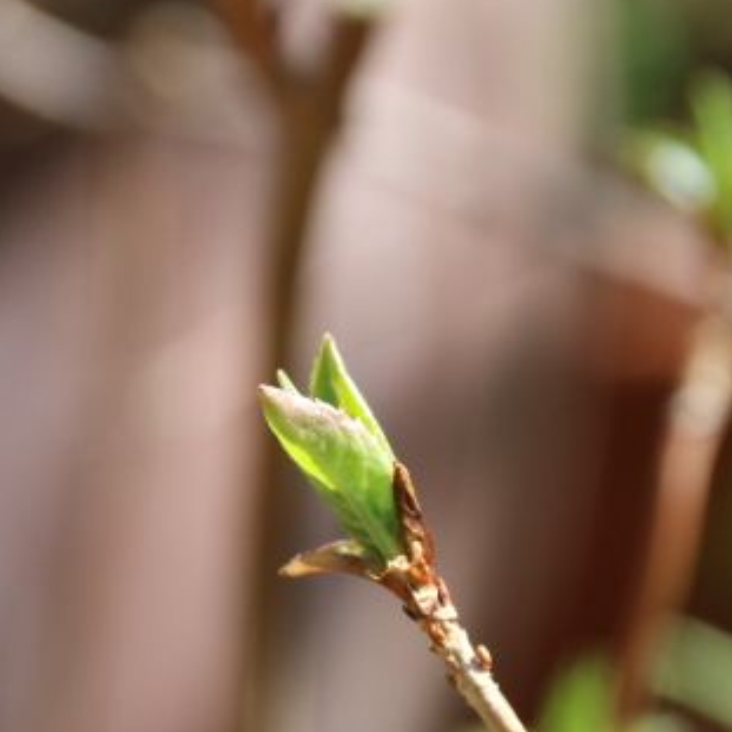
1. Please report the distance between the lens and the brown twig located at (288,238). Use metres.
~0.383m
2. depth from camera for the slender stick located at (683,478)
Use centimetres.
~39.3cm
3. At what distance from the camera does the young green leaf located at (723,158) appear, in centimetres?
~38.3cm
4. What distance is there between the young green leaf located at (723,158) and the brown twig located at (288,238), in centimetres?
~5.0cm
